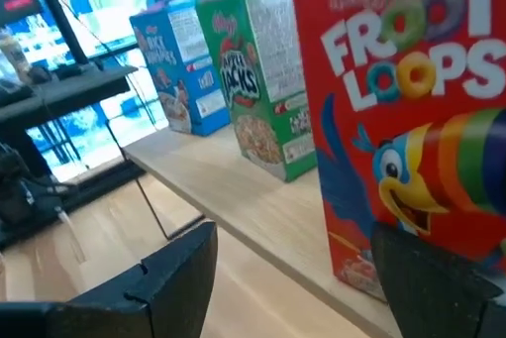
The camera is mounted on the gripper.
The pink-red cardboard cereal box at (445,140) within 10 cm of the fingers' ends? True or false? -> True
